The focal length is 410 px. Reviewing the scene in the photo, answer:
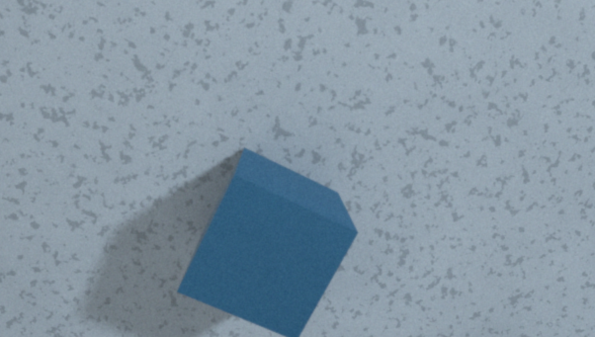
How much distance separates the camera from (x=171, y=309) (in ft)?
0.638

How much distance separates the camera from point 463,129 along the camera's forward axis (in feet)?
0.595

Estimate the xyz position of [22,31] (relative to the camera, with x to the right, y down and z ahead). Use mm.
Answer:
(-108, -54, 162)

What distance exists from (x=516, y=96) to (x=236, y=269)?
13.8cm

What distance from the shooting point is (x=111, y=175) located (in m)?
0.178

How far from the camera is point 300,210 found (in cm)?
13.8

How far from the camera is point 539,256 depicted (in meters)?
0.198

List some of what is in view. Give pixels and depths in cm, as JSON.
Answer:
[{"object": "block", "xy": [270, 246], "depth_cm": 14.0}]

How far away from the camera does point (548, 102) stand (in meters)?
0.180

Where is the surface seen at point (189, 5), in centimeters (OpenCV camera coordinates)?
(-4.3, -6.5, 16.3)

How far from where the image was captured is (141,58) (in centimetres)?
16.7

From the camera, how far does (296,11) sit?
166 millimetres
